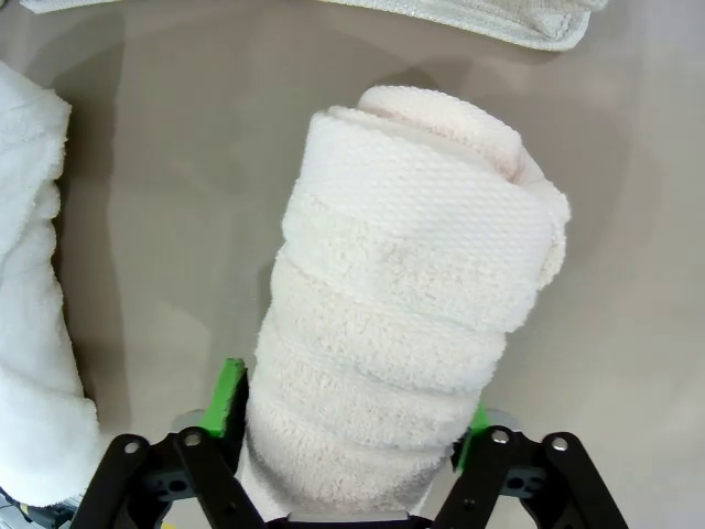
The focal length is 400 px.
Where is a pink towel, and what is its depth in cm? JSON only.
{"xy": [409, 298], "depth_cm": 8.4}
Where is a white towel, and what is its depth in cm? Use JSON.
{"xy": [33, 331], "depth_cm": 13.2}
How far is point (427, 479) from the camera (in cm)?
10.2
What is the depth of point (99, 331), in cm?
18.0
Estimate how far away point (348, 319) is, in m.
0.09
